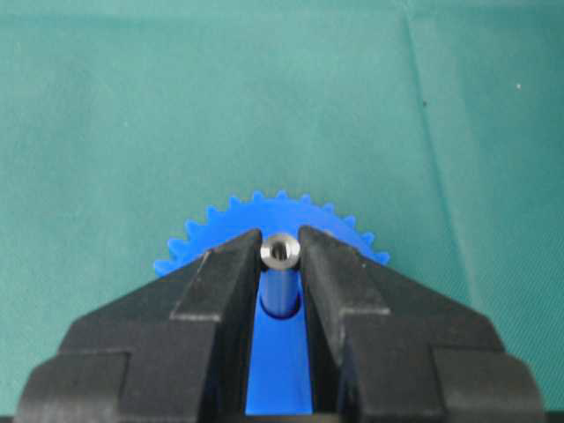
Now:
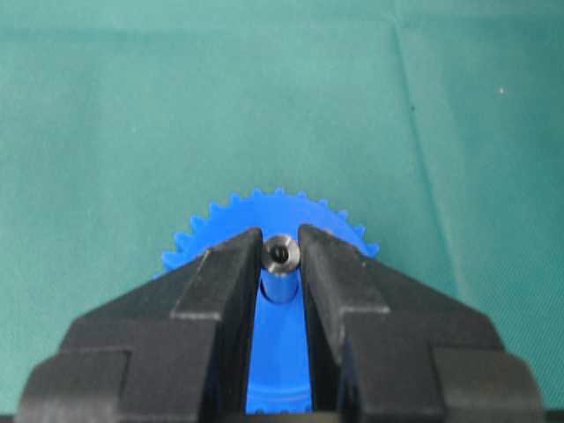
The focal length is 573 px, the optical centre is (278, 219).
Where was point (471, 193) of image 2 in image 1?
[486, 196]
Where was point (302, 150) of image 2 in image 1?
[306, 148]
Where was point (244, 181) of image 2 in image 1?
[244, 181]
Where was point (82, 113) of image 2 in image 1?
[70, 106]
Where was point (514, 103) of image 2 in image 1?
[532, 100]
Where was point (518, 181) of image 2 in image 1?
[536, 185]
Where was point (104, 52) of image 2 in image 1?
[95, 40]
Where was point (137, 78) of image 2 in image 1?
[129, 69]
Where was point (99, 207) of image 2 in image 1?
[87, 208]
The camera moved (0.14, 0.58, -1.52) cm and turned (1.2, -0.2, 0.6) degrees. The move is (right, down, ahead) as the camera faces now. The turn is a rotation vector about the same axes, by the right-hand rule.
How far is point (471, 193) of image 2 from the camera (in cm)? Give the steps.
Same point in image 1: (486, 196)
Lens distortion: small
Without the rotation = (486, 196) rotated by (-1.2, 0.2, -0.6) degrees = (488, 206)
Shift in x = 488 - 471 = 17 px
Pixels from centre = 488 - 278 = 210 px
Depth = (focal length * move right - pixels from centre * move ahead) / shift = (573 * 0.14 - 210 * (-1.52)) / 17 = (80.22 - (-319.2)) / 17 = 399.42 / 17 = 23.5 cm
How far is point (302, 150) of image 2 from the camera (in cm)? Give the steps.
Same point in image 1: (306, 148)
Lens distortion: small
Without the rotation = (306, 148) rotated by (-1.2, 0.2, -0.6) degrees = (307, 160)
Shift in y = 160 - 150 = 10 px
Pixels from centre = 160 - 219 = -59 px
Depth = (focal length * move down - pixels from centre * move ahead) / shift = (573 * 0.58 - (-59) * (-1.52)) / 10 = (332.34 - 89.68) / 10 = 242.66 / 10 = 24.3 cm
